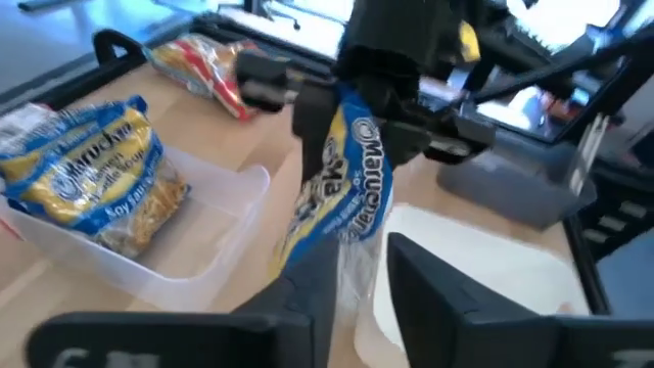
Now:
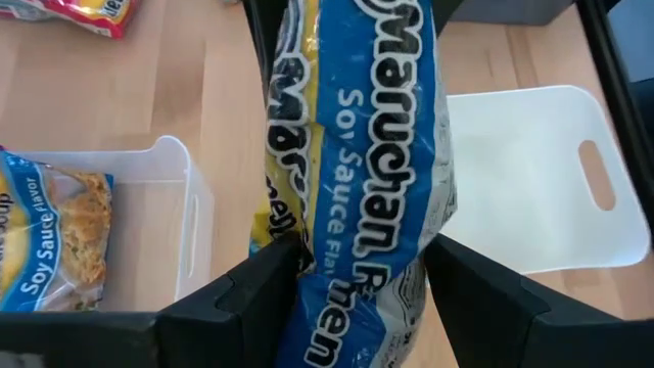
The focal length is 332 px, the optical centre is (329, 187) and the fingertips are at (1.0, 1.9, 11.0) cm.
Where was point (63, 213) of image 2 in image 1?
[157, 185]
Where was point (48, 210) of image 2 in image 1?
[152, 176]
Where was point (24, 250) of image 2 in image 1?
[124, 189]
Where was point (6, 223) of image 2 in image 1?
[129, 167]
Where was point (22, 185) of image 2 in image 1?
[152, 153]
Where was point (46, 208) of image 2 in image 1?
[152, 174]
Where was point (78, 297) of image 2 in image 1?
[122, 246]
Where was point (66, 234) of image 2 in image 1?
[148, 199]
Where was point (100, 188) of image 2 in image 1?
[181, 189]
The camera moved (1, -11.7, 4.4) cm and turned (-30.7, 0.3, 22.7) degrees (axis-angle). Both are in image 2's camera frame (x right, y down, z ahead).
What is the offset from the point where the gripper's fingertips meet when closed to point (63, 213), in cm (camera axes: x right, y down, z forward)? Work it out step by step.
In image 1: (157, 185)
Lens distortion: small
Without the rotation = (157, 185) rotated by (30.7, -0.3, -22.7) degrees = (114, 74)
Shift in y = 74 - 213 = -139 px
Pixels from centre = 74 - 187 = -113 px
Depth = (focal length * move down - pixels from centre * move ahead) / shift = (332 * (-11.7) - (-113) * 4.4) / (-139) = (-3884.4 - (-497.2)) / (-139) = -3387.2 / (-139) = 24.4 cm
Right of the camera: about -19.9 cm
Down from the camera: about 1.9 cm
Offset = (right, down, depth) - fingertips = (-19.9, 1.9, 24.4) - (1.0, 1.9, 11.0) = (-20.9, 0.0, 13.4) cm
Would closing now pinch that exact spot? no
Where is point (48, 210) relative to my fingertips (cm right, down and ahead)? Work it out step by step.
In image 1: (152, 176)
Lens distortion: small
Without the rotation = (152, 176) rotated by (30.7, -0.3, -22.7) degrees = (102, 67)
Shift in y = 67 - 210 = -143 px
Pixels from centre = 67 - 187 = -120 px
Depth = (focal length * move down - pixels from centre * move ahead) / shift = (332 * (-11.7) - (-120) * 4.4) / (-143) = (-3884.4 - (-528)) / (-143) = -3356.4 / (-143) = 23.5 cm
Right of the camera: about -20.2 cm
Down from the camera: about 1.6 cm
Offset = (right, down, depth) - fingertips = (-20.2, 1.6, 23.5) - (1.0, 1.9, 11.0) = (-21.2, -0.3, 12.5) cm
Would closing now pinch that exact spot? no
